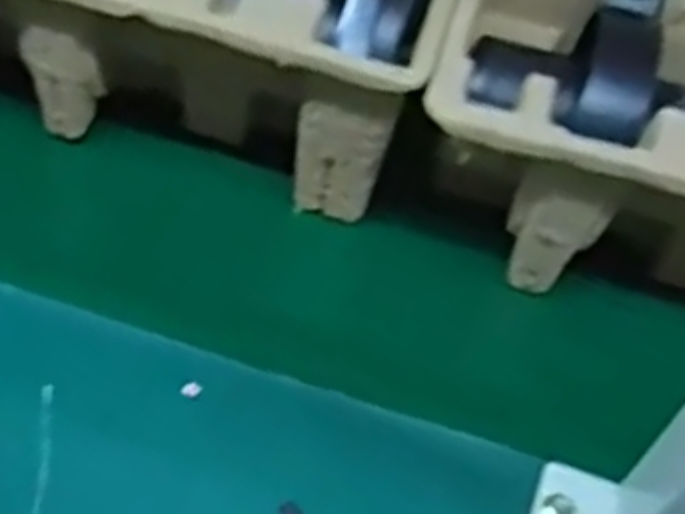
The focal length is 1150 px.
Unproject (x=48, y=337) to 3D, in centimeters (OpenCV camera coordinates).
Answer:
(-12.4, 3.4, 47.4)

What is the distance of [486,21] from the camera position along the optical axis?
53.8cm

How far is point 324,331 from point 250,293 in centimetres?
4.8

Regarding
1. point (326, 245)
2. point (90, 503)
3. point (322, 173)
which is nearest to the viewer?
point (90, 503)

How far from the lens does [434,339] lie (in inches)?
22.28

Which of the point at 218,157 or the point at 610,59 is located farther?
the point at 218,157

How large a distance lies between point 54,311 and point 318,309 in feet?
0.520

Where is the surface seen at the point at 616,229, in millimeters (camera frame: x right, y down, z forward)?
(121, -12, 531)

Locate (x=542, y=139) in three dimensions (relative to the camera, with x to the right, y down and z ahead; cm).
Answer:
(7.3, -4.3, 43.9)

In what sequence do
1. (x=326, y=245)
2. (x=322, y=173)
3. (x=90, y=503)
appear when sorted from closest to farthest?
(x=90, y=503), (x=322, y=173), (x=326, y=245)

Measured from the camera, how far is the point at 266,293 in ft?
2.013

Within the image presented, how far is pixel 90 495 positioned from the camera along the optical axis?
44.3 cm

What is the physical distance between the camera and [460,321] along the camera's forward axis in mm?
556

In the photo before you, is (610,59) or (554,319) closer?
(610,59)

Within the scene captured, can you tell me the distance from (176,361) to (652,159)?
20.2 cm

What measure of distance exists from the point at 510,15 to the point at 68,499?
0.290m

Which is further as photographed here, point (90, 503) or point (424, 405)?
point (424, 405)

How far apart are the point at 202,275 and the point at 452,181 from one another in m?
0.157

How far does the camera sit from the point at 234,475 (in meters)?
0.459

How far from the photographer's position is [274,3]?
0.460 m

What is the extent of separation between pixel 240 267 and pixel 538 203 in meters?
0.190

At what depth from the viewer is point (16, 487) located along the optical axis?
0.436m

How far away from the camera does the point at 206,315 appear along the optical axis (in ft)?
2.094
